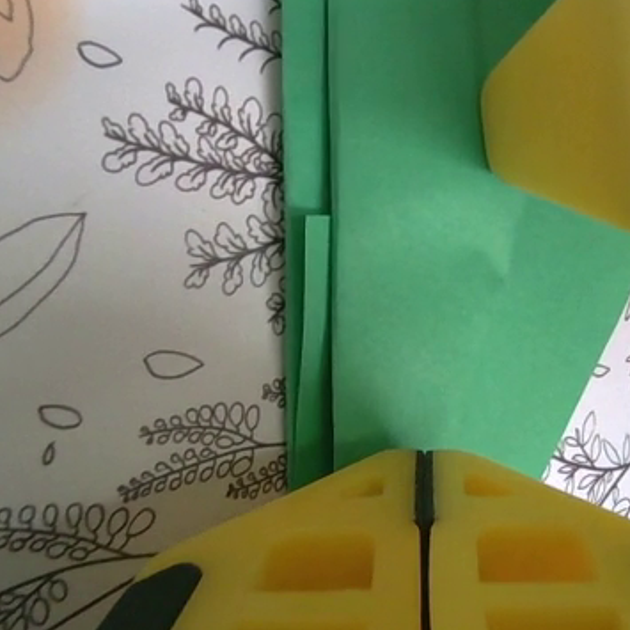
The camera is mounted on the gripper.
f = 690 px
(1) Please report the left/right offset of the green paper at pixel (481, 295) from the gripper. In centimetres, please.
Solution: 1.0 centimeters to the right
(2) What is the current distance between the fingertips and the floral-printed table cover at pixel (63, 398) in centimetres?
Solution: 4.7 centimeters
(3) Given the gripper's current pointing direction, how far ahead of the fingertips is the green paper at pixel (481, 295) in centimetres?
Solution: 2.7 centimeters
